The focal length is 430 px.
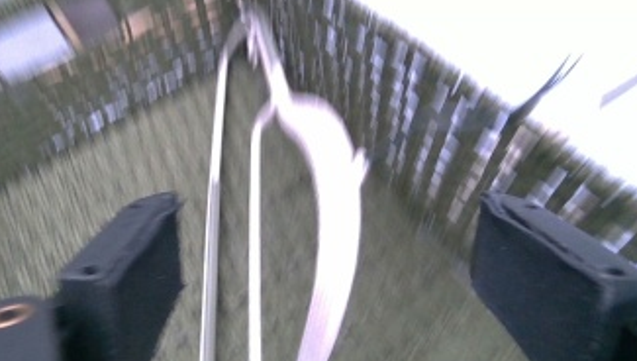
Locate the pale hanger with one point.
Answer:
(328, 234)

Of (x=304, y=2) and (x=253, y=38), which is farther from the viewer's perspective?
(x=253, y=38)

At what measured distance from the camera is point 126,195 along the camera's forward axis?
281 mm

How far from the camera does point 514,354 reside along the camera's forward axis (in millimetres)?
215

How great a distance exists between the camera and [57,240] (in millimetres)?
265

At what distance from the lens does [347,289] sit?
9.35 inches

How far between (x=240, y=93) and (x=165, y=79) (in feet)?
0.192

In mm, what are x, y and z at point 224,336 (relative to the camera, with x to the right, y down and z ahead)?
(-52, 86, 228)

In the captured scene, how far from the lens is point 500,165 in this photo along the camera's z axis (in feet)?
0.559

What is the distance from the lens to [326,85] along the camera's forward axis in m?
0.259

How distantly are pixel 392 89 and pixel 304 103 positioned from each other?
107mm

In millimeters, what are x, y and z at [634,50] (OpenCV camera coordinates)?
(227, -94, 329)

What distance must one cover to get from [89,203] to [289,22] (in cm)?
17.9

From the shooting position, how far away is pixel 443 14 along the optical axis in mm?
372

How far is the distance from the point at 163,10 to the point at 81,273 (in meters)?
0.272

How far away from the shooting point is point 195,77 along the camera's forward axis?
338 mm

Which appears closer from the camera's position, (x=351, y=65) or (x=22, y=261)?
(x=351, y=65)

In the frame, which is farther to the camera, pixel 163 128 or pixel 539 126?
pixel 163 128
